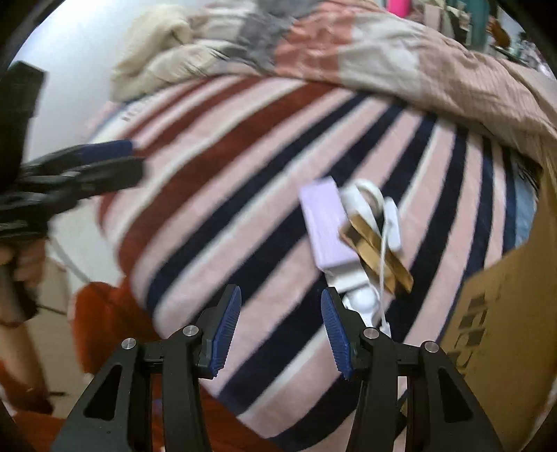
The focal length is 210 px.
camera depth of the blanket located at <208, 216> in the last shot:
230 mm.
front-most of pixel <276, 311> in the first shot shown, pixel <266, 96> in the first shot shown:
Pixel <276, 311> in the first shot shown.
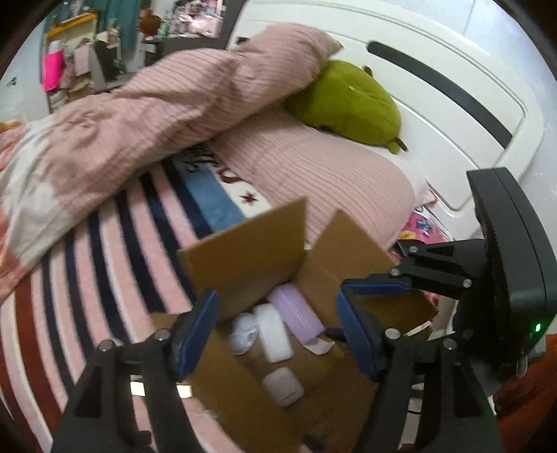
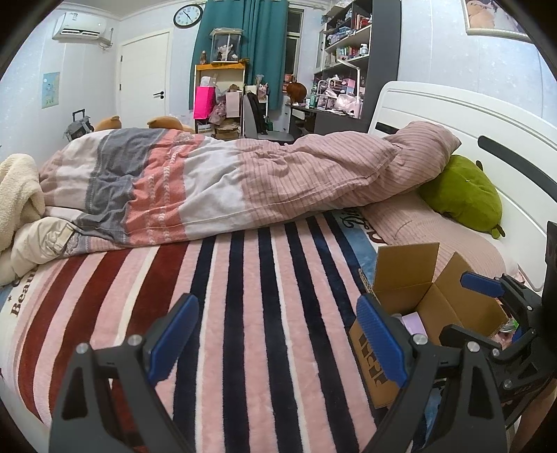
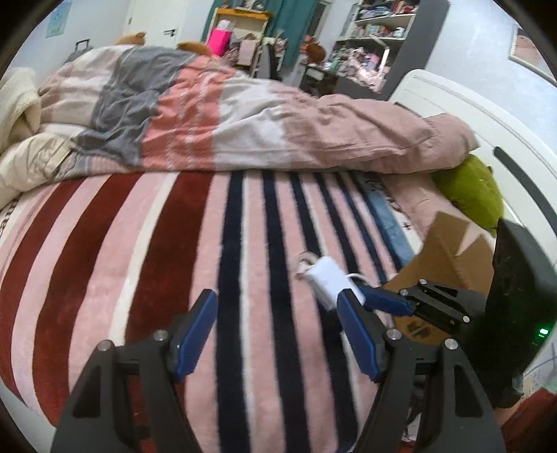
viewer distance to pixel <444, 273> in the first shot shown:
170 mm.
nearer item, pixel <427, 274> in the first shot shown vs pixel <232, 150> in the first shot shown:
Pixel <427, 274> in the first shot shown.
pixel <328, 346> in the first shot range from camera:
162 mm.
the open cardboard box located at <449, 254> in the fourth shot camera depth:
188 mm.
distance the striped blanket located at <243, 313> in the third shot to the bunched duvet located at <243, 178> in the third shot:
316 mm.
